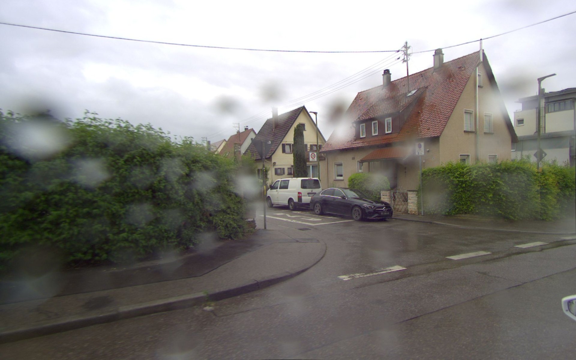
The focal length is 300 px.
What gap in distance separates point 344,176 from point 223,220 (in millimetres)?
16782

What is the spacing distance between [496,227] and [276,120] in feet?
96.3

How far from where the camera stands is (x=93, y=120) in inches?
183

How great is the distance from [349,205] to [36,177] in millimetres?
11259

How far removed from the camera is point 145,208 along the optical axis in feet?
16.5

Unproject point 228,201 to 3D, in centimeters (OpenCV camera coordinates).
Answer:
(-152, 46, 723)

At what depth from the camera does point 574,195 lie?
15105mm

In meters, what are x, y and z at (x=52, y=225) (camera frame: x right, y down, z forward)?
(-3.49, 0.60, 4.34)

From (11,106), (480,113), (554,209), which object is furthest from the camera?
(480,113)

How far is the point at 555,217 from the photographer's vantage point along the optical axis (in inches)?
543

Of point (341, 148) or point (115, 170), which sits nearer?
point (115, 170)

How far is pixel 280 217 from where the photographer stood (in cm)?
1413

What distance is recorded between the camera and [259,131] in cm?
4050

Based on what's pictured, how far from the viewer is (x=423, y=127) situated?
17.3m

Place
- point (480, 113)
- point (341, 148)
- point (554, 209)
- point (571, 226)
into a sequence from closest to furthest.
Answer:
point (571, 226) < point (554, 209) < point (480, 113) < point (341, 148)

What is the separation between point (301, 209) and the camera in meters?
17.4

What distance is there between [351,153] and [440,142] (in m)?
6.76

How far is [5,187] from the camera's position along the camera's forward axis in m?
4.04

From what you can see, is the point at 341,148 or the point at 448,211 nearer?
the point at 448,211

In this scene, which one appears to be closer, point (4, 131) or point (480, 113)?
point (4, 131)

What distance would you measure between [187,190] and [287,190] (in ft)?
42.2

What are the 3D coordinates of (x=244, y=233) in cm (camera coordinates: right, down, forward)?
(-134, 145, 863)

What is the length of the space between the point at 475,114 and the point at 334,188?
982 cm
